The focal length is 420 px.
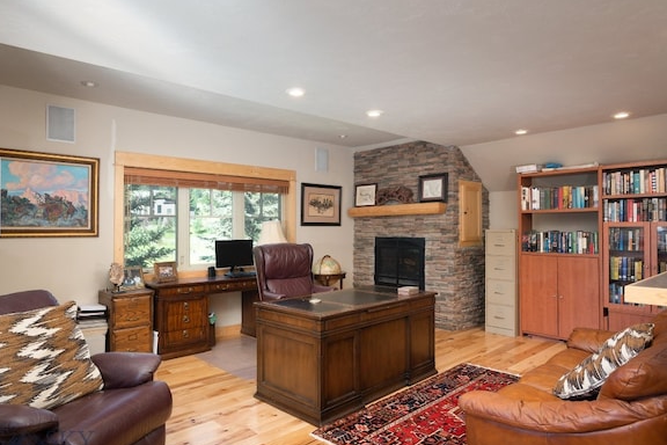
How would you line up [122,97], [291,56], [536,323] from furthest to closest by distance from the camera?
[536,323] → [122,97] → [291,56]

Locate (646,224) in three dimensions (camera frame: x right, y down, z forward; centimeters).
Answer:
(325, 2, 446)

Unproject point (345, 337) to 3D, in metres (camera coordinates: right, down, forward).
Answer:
(0.09, 0.82, 3.02)

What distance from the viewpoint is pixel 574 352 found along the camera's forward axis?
3.08 metres

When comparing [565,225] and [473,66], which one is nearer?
[473,66]

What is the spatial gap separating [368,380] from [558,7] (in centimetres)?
266

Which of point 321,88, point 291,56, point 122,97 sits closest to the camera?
point 291,56

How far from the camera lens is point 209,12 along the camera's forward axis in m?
2.10

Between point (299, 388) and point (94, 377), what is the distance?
1.33m

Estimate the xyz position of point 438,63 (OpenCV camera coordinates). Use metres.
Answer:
(0.69, -1.05, 2.81)

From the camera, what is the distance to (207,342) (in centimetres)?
466

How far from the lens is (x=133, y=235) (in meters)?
4.65

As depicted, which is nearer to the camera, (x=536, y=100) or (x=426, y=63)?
(x=426, y=63)

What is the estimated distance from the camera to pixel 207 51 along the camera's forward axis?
259cm

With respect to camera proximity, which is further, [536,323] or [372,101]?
[536,323]

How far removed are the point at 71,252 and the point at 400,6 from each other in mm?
3789

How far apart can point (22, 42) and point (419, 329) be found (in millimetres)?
3534

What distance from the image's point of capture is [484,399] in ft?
6.69

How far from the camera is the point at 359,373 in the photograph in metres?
3.13

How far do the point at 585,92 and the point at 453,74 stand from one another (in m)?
1.28

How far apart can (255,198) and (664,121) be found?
4.64m

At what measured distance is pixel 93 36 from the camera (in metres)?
2.37

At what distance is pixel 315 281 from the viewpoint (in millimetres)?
6038
